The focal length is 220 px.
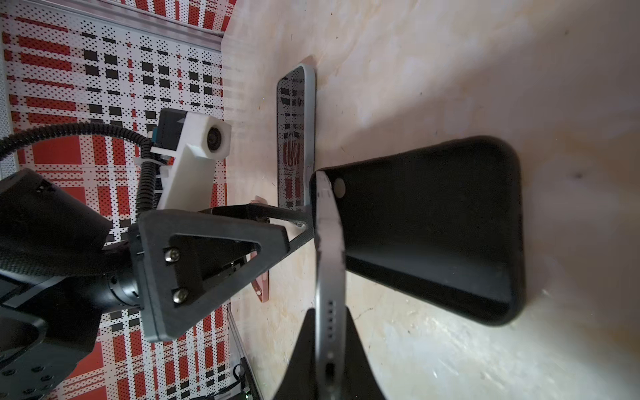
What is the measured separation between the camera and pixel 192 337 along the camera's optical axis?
677mm

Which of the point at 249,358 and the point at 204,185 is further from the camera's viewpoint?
the point at 249,358

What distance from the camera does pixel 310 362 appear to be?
65 mm

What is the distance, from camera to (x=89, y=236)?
0.165 metres

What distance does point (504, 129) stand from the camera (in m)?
0.089

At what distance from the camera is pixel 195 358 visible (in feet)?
2.252

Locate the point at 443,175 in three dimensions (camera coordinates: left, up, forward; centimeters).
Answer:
(-5.5, 0.9, 10.3)

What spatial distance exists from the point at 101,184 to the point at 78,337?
0.515 metres

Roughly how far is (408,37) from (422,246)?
106 millimetres

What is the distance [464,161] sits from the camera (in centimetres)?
9.6

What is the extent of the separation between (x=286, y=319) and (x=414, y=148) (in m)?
0.276

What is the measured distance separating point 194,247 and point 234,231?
0.095 feet

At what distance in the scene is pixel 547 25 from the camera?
78 millimetres

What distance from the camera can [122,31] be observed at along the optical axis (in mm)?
536

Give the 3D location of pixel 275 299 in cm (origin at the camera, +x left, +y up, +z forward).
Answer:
(7.4, -14.5, 33.5)

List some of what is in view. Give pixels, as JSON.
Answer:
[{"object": "grey-edged phone", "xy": [328, 248]}, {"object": "black phone case", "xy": [432, 225]}]

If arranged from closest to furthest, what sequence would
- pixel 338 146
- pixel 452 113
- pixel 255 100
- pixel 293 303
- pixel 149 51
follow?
1. pixel 452 113
2. pixel 338 146
3. pixel 293 303
4. pixel 255 100
5. pixel 149 51

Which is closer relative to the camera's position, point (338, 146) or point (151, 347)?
point (338, 146)
